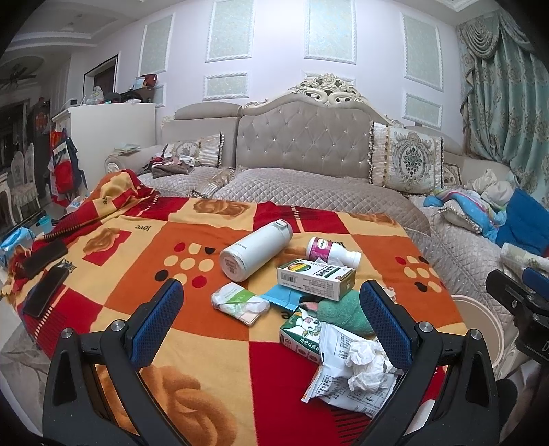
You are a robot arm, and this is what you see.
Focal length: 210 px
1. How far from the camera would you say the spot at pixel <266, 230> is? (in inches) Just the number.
16.3
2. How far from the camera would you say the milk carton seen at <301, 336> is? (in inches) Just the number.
8.9
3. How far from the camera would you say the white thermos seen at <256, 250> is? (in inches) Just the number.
14.3
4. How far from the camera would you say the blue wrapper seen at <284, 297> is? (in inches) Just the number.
11.7
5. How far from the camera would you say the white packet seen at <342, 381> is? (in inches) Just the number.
6.2
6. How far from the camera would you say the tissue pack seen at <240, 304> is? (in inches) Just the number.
11.5
